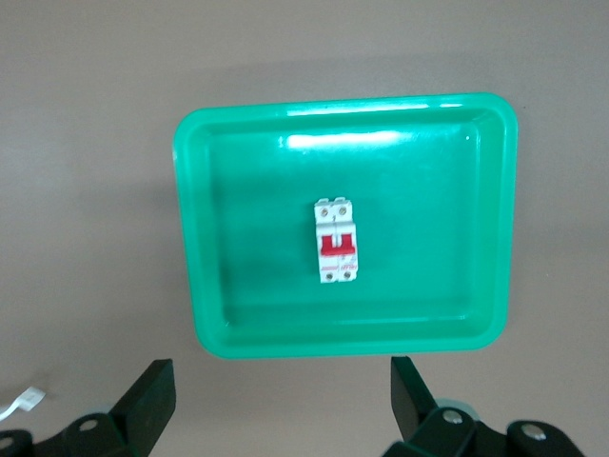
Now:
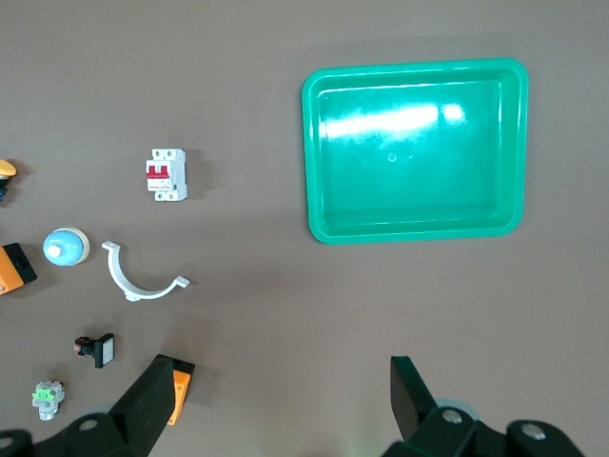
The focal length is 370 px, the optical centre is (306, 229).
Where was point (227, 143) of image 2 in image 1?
[80, 212]
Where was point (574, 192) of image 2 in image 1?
[583, 283]
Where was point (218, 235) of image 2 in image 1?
[78, 337]
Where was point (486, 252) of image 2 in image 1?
[456, 363]
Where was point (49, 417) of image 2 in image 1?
out of view
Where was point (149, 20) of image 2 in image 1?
out of view
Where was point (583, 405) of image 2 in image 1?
out of view
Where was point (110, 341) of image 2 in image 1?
out of view
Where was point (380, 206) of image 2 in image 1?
[303, 300]
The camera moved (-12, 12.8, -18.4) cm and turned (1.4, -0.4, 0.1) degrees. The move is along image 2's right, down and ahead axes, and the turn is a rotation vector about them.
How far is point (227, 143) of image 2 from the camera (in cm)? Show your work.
Match in image 1: (80, 212)
Lens distortion: small
Without the rotation = (80, 212) rotated by (-1.4, 0.4, -0.1) degrees = (84, 221)
Parallax in x = 84 - 227 = -143 px
Pixels from centre = 84 - 306 = -222 px
Depth = (focal length · move right - pixels from centre · move ahead) / parallax = (370 · (-12) - (-222) · (-18.4)) / (-143) = (-4440 - 4084.8) / (-143) = -8524.8 / (-143) = 59.6 cm
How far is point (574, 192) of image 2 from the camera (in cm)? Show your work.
Match in image 1: (583, 283)
Lens distortion: small
Without the rotation = (583, 283) rotated by (-1.4, 0.4, -0.1) degrees = (588, 292)
Parallax in y = 292 - 192 = 100 px
Pixels from centre = 292 - 229 = 63 px
Depth = (focal length · move down - pixels from centre · move ahead) / parallax = (370 · 12.8 - 63 · (-18.4)) / 100 = (4736 - (-1159.2)) / 100 = 5895.2 / 100 = 59.0 cm
